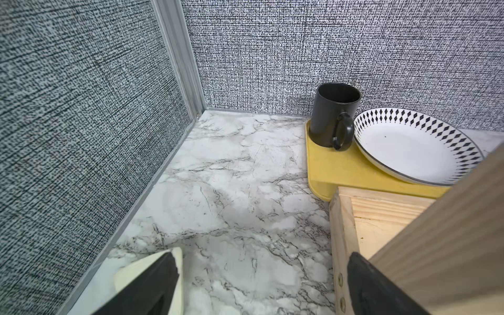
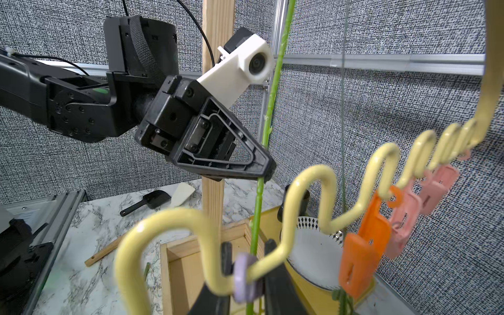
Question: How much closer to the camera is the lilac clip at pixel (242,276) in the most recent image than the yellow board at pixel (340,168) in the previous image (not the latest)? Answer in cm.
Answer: 25.5 centimetres

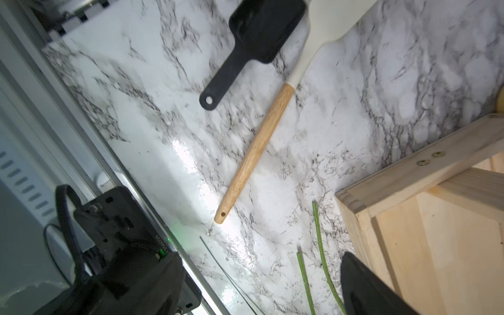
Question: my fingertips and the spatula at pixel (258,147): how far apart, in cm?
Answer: 12.6 centimetres

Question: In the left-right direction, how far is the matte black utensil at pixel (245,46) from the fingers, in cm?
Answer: 1.1 centimetres to the left

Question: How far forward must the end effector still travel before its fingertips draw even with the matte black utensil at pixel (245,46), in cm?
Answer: 13.8 centimetres

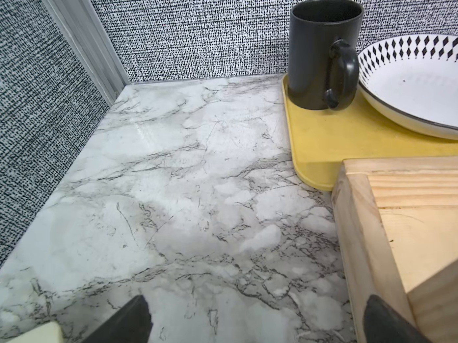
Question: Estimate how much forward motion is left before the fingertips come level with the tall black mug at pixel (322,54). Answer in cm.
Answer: 20.9 centimetres

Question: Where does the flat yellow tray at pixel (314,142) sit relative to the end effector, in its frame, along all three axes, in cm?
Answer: 7.2 centimetres to the right, 1.0 centimetres up, 18.0 centimetres forward

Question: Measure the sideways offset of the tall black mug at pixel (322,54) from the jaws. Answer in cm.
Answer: 7.7 centimetres to the right

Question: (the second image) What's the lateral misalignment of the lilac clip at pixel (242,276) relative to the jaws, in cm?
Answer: 0.2 centimetres to the left

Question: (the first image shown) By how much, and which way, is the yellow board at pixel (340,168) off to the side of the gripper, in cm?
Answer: 15.3 centimetres to the right

